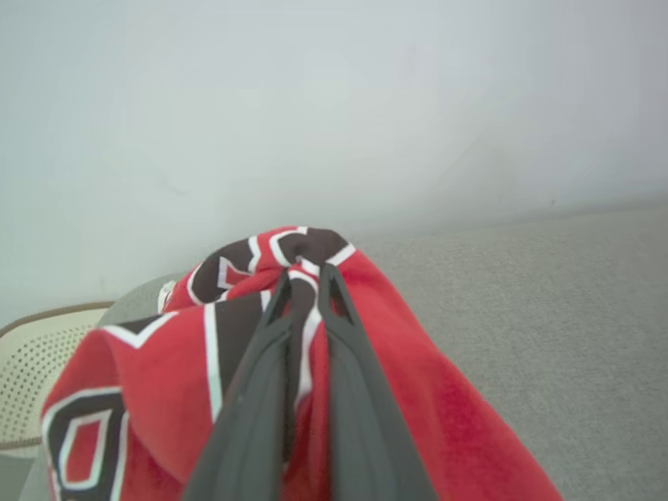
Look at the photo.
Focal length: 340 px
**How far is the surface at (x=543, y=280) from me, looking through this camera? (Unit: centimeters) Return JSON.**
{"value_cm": 30}

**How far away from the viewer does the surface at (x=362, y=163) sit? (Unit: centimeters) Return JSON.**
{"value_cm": 41}

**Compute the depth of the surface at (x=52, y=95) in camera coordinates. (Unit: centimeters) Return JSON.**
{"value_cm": 31}

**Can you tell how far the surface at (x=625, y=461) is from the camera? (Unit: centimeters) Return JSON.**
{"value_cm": 20}

